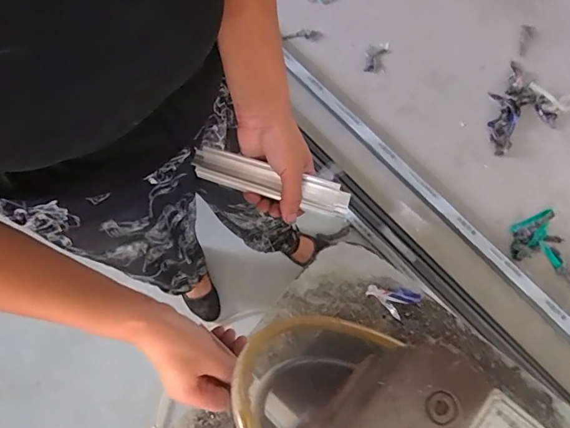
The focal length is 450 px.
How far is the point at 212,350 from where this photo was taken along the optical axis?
410 mm

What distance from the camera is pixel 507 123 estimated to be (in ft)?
5.112

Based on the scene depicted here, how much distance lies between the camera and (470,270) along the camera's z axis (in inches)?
54.03

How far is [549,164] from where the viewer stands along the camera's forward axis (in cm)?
149.3

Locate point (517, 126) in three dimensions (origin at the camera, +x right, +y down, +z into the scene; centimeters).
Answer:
(79.9, -29.8, 154.2)

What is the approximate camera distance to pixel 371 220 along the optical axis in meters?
1.400

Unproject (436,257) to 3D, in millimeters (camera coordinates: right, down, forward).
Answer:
(464, 132, 1374)

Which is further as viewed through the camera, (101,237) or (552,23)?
(552,23)

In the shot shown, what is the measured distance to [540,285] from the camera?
136.4 cm

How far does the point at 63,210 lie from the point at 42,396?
1.081 m

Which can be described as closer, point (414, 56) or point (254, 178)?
point (254, 178)

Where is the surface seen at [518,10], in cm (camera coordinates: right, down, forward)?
(89.6, -77.9, 172.6)

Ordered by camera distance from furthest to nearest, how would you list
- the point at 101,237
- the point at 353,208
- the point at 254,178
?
the point at 353,208 > the point at 101,237 > the point at 254,178

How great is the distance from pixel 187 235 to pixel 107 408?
2.650 ft

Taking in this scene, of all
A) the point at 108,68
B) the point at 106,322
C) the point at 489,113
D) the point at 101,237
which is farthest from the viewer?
the point at 489,113

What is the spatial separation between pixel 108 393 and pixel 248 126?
117.6 centimetres

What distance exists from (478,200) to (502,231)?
0.406 ft

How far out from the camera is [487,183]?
4.879 ft

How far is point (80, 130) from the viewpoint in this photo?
0.315 m

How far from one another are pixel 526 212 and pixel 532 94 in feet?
1.446

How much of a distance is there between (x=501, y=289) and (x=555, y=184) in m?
0.417

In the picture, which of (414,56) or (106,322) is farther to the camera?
(414,56)

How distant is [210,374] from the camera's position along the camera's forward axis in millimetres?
401
